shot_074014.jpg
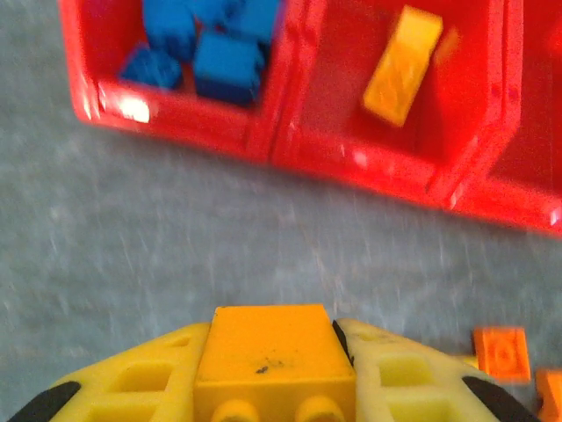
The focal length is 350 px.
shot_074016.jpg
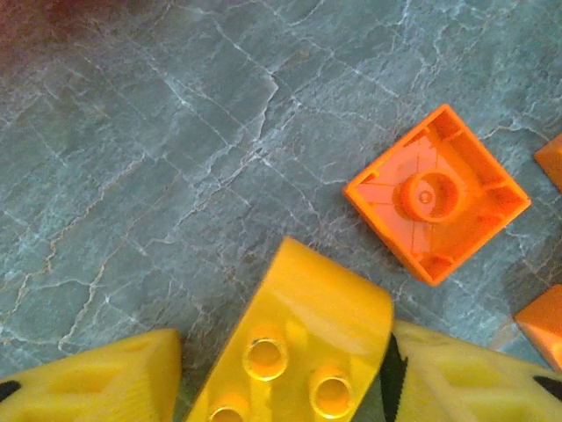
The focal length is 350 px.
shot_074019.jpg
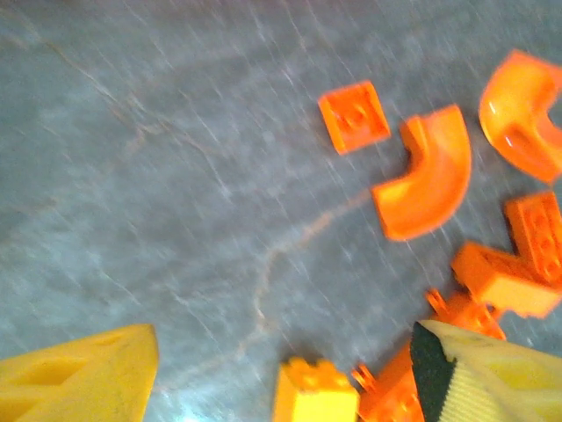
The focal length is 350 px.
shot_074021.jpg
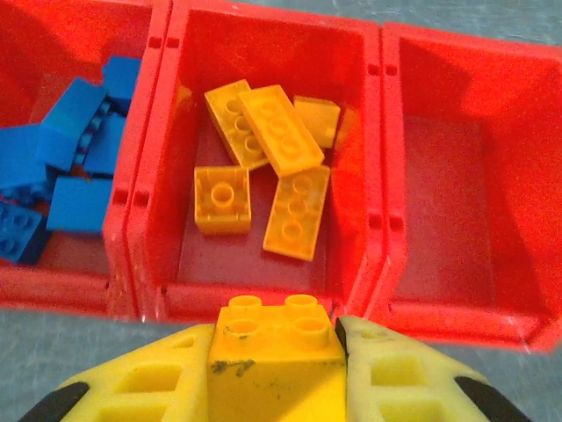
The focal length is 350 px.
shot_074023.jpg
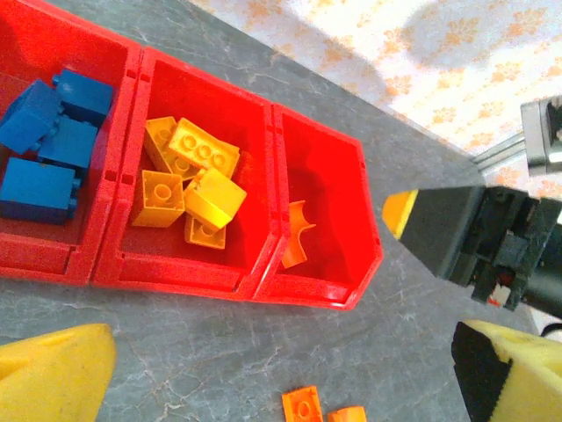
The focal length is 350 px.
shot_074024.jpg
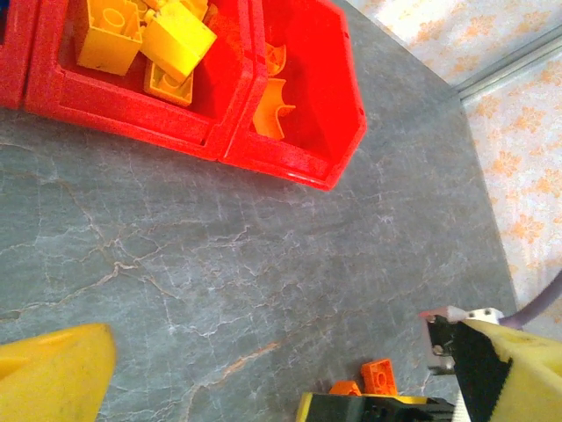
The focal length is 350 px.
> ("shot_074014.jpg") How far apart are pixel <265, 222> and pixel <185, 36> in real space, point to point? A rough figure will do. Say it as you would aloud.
Fourteen centimetres.
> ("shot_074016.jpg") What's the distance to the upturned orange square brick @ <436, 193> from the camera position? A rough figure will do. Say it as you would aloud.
Nine centimetres.
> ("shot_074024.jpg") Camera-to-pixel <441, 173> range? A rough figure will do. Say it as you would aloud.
Fifty-seven centimetres.
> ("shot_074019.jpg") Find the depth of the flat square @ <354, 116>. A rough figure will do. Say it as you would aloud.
Twenty centimetres.
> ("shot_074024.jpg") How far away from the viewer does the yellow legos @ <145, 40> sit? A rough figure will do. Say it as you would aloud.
Twenty-three centimetres.
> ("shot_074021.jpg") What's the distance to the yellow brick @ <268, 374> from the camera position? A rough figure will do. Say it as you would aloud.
Seven centimetres.
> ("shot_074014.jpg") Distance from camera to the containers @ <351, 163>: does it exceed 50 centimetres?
No.
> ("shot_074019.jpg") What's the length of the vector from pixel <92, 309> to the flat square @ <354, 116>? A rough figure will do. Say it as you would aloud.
Seventeen centimetres.
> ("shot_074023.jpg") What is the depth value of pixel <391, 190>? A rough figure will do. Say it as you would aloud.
Fifty-four centimetres.
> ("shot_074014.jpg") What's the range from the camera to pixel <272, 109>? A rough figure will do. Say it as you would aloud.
Twenty centimetres.
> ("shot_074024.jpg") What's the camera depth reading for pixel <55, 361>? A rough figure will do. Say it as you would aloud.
Seven centimetres.
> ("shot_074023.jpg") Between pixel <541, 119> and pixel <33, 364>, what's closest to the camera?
Pixel <33, 364>.
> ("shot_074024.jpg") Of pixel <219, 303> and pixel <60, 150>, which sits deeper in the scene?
Pixel <219, 303>.
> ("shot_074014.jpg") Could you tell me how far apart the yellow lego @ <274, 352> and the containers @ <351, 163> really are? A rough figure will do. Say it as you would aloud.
Sixteen centimetres.
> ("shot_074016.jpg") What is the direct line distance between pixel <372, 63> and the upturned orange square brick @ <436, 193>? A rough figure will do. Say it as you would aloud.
Four centimetres.
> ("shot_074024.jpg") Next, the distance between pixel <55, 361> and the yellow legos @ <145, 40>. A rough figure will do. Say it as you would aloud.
Twenty-two centimetres.
